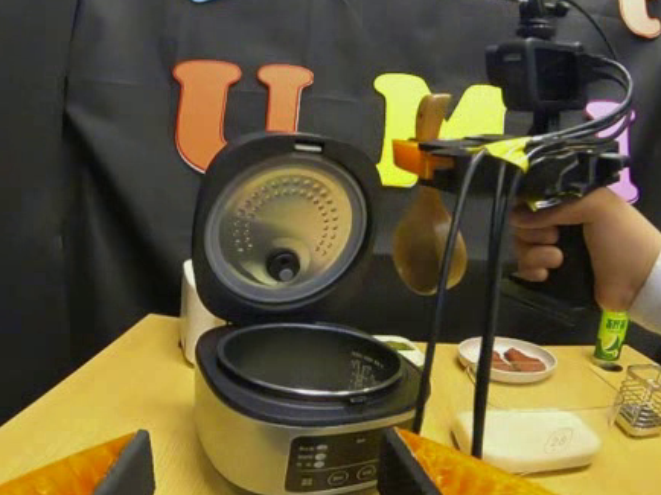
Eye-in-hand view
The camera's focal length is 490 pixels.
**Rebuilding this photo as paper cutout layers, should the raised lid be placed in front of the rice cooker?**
No

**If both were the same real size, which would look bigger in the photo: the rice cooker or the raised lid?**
The rice cooker

